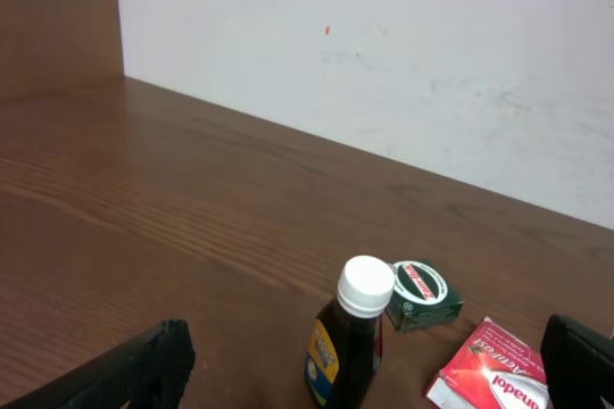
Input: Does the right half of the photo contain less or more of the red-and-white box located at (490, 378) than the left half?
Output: More.
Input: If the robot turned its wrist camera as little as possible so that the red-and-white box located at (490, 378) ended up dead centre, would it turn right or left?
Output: Right.
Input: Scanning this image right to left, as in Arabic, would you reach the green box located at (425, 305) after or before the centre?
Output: Before.
